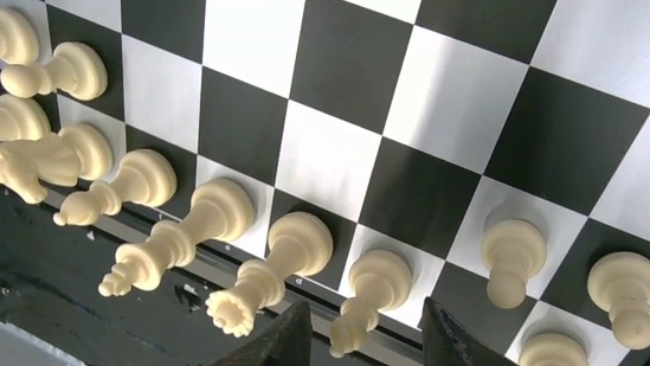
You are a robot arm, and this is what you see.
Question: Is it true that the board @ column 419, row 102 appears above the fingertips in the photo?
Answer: Yes.

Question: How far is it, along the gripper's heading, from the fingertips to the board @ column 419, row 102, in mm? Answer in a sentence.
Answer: Depth-wise, along the approach, the board @ column 419, row 102 lies in front of the fingers by 48 mm.

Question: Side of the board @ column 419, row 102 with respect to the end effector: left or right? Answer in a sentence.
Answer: Relative to my fingers, the board @ column 419, row 102 is on my right.

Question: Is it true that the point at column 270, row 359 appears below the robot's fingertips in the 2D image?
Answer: Yes.

